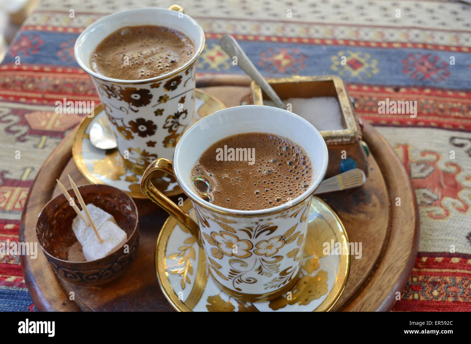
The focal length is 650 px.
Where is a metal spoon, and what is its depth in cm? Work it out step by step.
Pixel: (249, 67)
Endpoints: (221, 37), (285, 109)
Apparent span = sqrt((285 - 221)**2 + (109 - 37)**2) = 96 px
Physical span ~ 6.8 cm
Depth = focal length * physical span / apparent span = 650 * 6.8 / 96 = 46.0 cm
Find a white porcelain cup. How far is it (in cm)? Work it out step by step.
Pixel: (245, 233)
Endpoints: (230, 108), (258, 300)
Apparent span = sqrt((258 - 230)**2 + (300 - 108)**2) = 194 px
Physical span ~ 10.8 cm
Depth = focal length * physical span / apparent span = 650 * 10.8 / 194 = 36.2 cm
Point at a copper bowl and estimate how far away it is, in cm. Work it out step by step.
Pixel: (65, 236)
Endpoints: (46, 257), (136, 206)
Apparent span = sqrt((136 - 46)**2 + (257 - 206)**2) = 103 px
Physical span ~ 6.4 cm
Depth = focal length * physical span / apparent span = 650 * 6.4 / 103 = 40.4 cm
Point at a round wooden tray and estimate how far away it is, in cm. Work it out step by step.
Pixel: (141, 279)
Endpoints: (20, 239), (418, 219)
Apparent span = sqrt((418 - 20)**2 + (239 - 219)**2) = 399 px
Physical span ~ 25.6 cm
Depth = focal length * physical span / apparent span = 650 * 25.6 / 399 = 41.7 cm
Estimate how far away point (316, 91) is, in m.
0.483
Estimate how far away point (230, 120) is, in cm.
37.5
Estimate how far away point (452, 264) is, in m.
0.435
